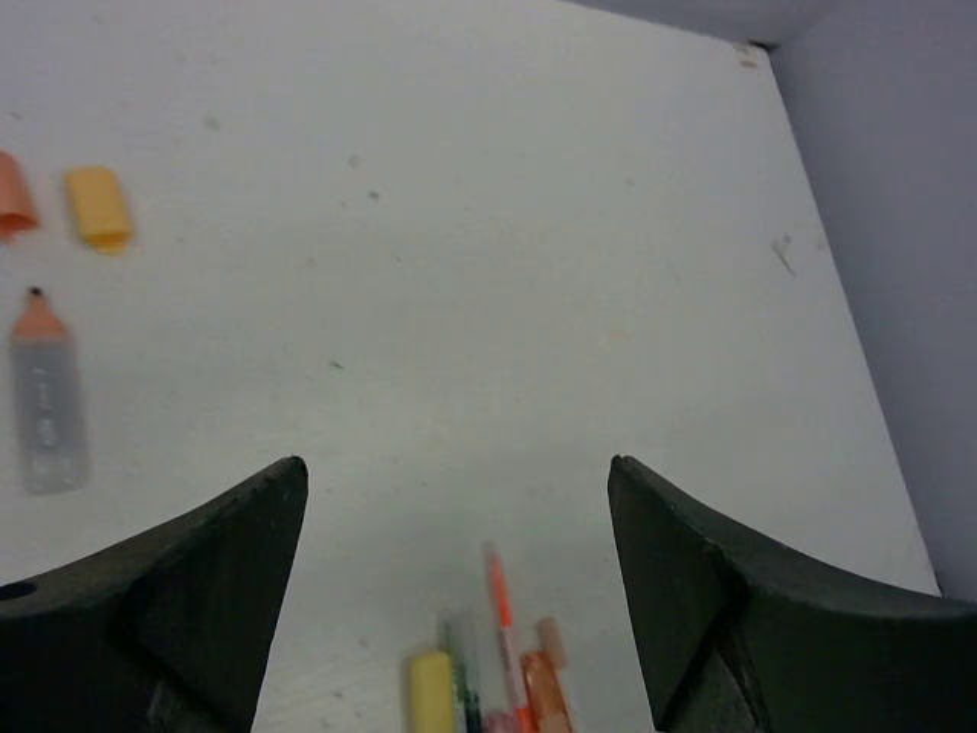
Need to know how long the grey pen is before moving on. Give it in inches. 4.1 inches
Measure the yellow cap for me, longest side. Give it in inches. 1.8 inches
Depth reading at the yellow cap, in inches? 12.4 inches
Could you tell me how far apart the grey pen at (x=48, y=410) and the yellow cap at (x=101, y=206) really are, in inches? 4.3 inches
